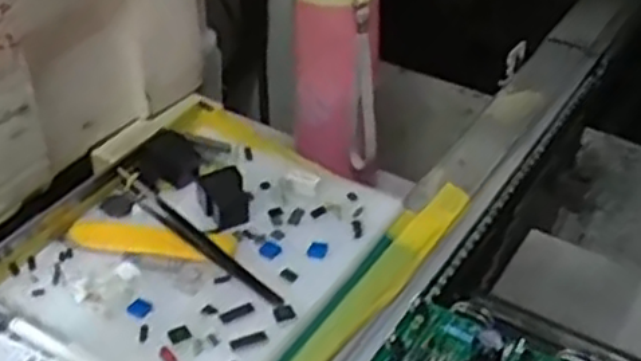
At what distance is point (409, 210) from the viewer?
0.54 m

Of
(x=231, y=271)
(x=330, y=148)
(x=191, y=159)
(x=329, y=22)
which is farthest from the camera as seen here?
(x=330, y=148)

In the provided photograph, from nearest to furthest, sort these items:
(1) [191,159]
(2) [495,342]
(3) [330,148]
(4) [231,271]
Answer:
(2) [495,342] → (4) [231,271] → (1) [191,159] → (3) [330,148]

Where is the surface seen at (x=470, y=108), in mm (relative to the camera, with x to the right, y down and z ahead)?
(135, -66, 790)

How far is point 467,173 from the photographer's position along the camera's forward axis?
592 millimetres

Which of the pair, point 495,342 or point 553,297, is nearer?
point 495,342

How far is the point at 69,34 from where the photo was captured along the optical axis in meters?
0.60

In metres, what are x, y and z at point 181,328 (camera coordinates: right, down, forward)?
(-0.071, 0.075, 0.448)

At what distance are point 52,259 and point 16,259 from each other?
0.02 metres

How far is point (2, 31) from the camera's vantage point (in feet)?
1.77

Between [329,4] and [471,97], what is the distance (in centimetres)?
21.8

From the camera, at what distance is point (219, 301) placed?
1.538ft

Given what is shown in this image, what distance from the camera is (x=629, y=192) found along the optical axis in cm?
75.9

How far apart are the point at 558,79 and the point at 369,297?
0.922 ft

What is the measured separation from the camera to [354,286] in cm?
48.9

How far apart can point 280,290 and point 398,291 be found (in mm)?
67

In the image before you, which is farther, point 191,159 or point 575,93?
point 575,93

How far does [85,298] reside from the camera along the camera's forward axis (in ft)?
1.53

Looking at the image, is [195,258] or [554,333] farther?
[554,333]

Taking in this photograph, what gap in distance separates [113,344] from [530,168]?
317mm

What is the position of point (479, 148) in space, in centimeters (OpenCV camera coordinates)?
(11.0, -2.2, 60.2)

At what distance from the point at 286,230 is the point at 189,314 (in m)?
0.09

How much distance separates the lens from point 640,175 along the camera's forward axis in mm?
744
